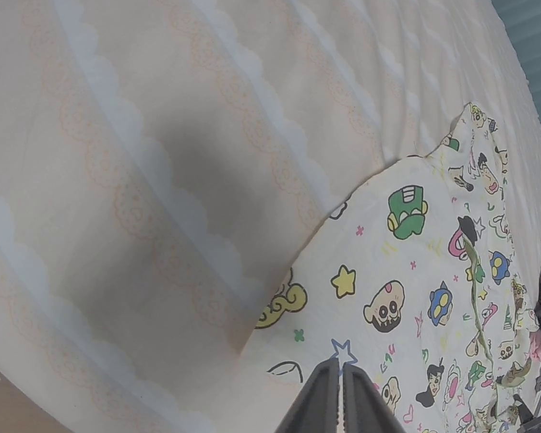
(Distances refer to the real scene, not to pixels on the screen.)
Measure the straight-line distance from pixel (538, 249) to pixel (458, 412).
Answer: 577 mm
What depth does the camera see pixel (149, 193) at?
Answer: 120 mm
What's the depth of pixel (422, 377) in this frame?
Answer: 176 mm
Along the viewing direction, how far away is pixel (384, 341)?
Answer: 162 mm
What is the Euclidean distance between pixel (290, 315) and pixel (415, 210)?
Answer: 134 mm
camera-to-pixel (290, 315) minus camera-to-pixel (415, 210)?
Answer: -48 mm
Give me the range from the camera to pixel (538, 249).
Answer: 427 mm
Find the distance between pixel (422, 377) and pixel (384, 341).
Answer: 79 mm
